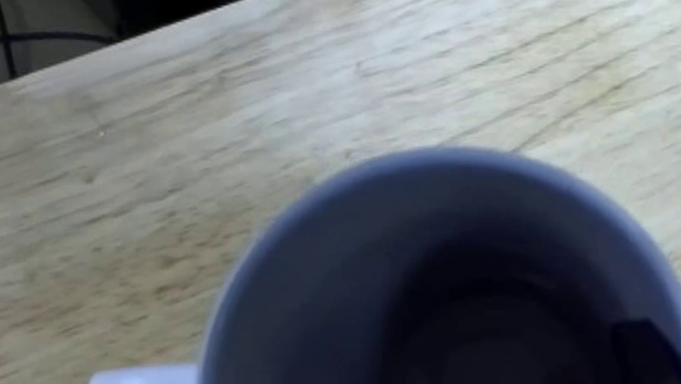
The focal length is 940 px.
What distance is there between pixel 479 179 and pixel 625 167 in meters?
0.162

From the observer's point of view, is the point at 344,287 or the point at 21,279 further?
the point at 21,279

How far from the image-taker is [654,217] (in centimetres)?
30.3

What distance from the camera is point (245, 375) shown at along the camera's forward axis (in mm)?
166

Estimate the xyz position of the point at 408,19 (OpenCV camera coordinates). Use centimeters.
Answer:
(2.4, -5.8, 32.9)

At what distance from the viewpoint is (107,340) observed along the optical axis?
0.288 m

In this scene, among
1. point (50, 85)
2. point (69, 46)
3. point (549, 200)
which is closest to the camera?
point (549, 200)

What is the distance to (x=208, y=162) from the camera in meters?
0.309

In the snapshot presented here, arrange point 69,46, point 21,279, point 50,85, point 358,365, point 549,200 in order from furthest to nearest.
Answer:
point 69,46
point 50,85
point 21,279
point 358,365
point 549,200

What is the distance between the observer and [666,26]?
32.9 centimetres

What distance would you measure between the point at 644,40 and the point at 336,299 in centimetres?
19.3

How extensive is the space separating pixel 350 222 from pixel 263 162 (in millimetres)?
142

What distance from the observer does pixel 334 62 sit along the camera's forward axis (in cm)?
32.3

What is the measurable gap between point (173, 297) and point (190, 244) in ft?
0.056

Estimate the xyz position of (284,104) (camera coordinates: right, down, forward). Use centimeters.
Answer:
(-1.7, -2.8, 31.7)

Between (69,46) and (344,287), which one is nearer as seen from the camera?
(344,287)

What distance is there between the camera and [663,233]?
301 millimetres

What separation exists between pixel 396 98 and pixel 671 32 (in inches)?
4.05

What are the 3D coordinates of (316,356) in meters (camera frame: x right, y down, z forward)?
(-0.005, 0.033, 0.188)

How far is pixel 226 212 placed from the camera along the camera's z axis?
11.93 inches

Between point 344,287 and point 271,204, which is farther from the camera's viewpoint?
point 271,204

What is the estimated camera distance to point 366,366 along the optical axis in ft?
0.675
